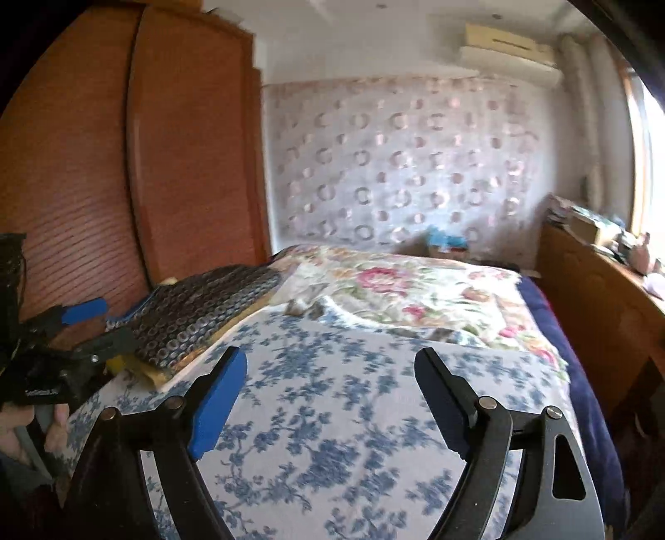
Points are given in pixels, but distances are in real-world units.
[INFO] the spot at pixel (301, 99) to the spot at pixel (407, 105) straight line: 0.87 m
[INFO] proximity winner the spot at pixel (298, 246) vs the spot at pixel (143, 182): the spot at pixel (143, 182)
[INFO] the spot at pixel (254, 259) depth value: 1.36 m
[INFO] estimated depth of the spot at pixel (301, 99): 1.75 m
